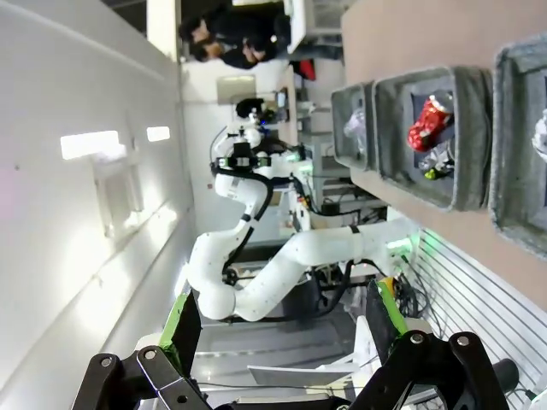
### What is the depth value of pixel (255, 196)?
around 999 mm

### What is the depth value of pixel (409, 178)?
around 644 mm

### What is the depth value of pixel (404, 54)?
around 595 mm

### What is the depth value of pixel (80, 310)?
around 1948 mm

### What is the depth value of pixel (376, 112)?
around 626 mm

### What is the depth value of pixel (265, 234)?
around 6410 mm

